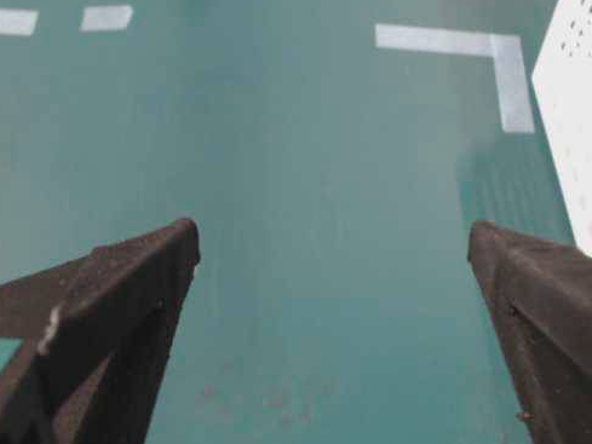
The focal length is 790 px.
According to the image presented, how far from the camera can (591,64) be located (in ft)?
1.212

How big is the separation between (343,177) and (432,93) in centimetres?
7.9

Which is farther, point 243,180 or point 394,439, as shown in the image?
point 243,180

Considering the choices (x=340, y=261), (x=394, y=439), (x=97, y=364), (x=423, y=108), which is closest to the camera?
(x=97, y=364)

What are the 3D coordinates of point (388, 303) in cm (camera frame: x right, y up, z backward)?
(4.3, -3.8, -37.1)

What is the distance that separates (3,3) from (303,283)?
239 mm

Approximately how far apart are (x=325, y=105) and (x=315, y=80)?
19 millimetres

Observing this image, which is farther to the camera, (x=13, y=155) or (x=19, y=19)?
(x=19, y=19)

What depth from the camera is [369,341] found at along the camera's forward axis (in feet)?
1.183

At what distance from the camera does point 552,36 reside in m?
0.411

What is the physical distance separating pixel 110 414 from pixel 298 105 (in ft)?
1.048

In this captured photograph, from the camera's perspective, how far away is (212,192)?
394mm

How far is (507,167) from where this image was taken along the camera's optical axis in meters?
0.417

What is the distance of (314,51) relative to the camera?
1.468 feet

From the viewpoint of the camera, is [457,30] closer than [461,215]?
No

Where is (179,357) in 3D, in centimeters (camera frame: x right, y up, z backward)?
(-5.1, -6.0, -34.9)

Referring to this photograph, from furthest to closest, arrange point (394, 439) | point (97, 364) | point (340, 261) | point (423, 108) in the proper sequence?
point (423, 108) → point (340, 261) → point (394, 439) → point (97, 364)

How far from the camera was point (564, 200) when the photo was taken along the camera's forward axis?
406 millimetres

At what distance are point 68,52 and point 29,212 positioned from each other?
0.337 ft

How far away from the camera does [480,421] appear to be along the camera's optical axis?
34.5 centimetres

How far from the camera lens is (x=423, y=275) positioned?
14.96 inches

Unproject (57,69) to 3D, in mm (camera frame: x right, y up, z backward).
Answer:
(-128, 82, -425)

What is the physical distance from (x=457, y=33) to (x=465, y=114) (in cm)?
6.1
